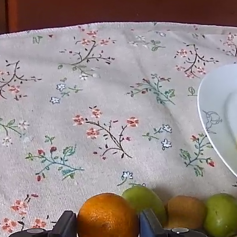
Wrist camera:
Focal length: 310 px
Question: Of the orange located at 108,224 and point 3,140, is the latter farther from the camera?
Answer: Yes.

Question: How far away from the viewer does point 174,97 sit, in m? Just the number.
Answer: 0.305

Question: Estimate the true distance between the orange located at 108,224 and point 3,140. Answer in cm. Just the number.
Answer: 13.5

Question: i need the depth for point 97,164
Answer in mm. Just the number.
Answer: 234

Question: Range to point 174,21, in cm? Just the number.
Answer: 39.1

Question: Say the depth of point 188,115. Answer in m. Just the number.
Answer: 0.292

